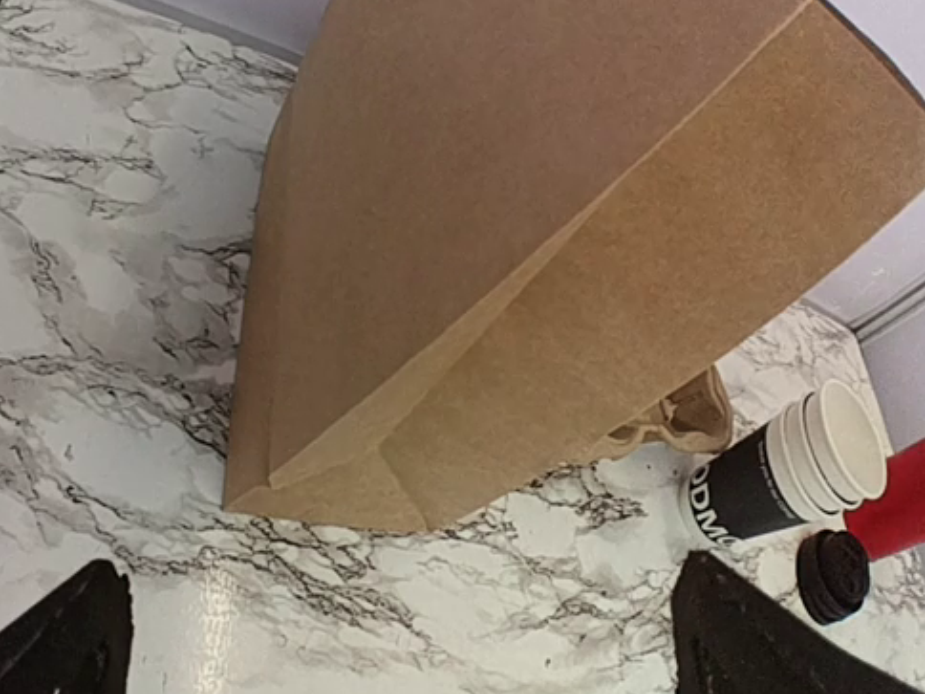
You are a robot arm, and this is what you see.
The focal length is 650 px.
Prompt: If this photo were flipped top-to-bottom, on which side of centre would the takeout coffee cup near x=813, y=463 be: left or right? Format: JSON
Response: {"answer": "right"}

Prompt: Does the right half of the photo contain more or less of the takeout coffee cup near x=813, y=463 than the left half? Format: JSON
Response: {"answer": "more"}

